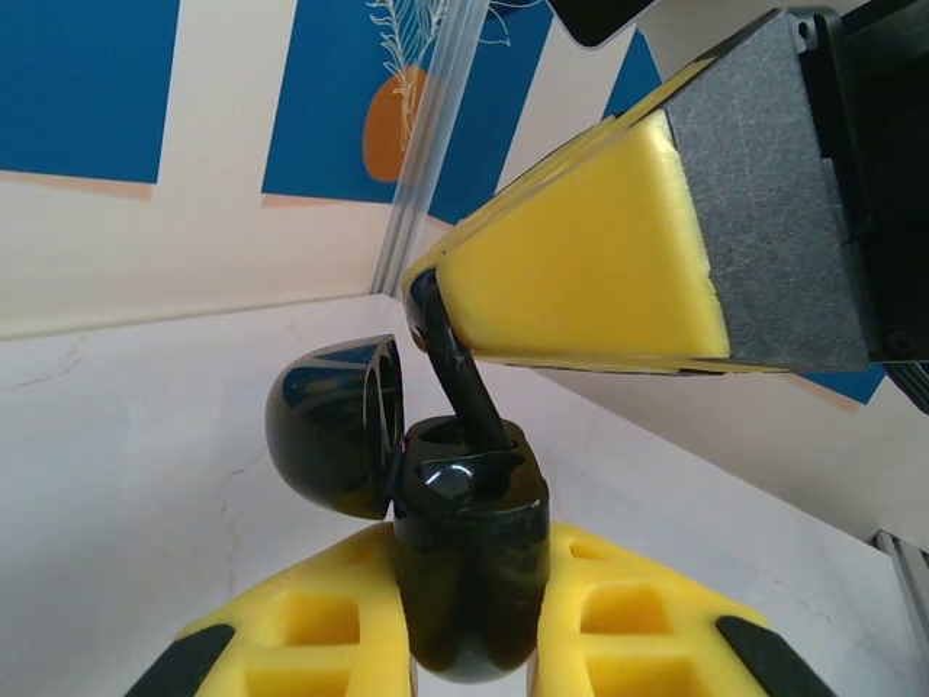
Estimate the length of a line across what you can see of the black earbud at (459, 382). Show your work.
Actual size: about 2.9 cm
Edge pixels: (414, 280), (491, 451)
Size in pixels = sqrt((491 - 414)^2 + (451 - 280)^2) = 188 px
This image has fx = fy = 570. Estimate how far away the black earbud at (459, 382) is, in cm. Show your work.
Distance from the camera = focal length * actual size / size in pixels = 570 * 2.9 / 188 = 8.8 cm
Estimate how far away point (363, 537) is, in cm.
8.6
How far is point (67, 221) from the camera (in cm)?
48.3
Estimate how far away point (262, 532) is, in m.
0.354
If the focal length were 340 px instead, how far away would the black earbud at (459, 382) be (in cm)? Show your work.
Distance from the camera = focal length * actual size / size in pixels = 340 * 2.9 / 188 = 5.2 cm
